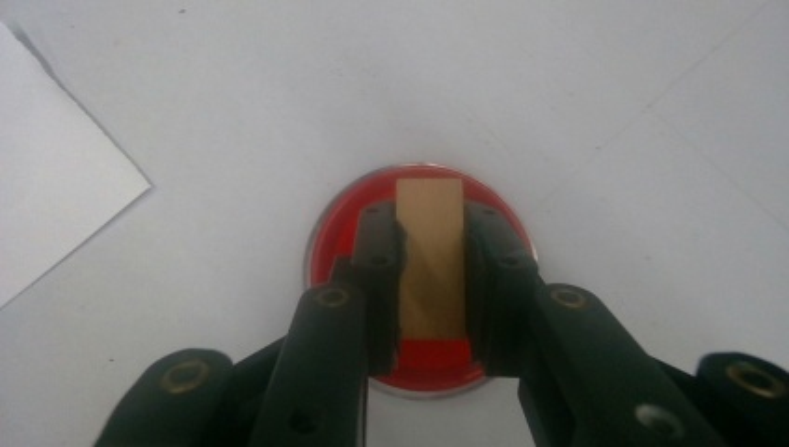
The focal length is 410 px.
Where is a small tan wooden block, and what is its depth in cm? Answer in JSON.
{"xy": [428, 203], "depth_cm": 9.8}
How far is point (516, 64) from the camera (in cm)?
18.0
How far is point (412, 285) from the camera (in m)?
0.09
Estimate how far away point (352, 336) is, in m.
0.06
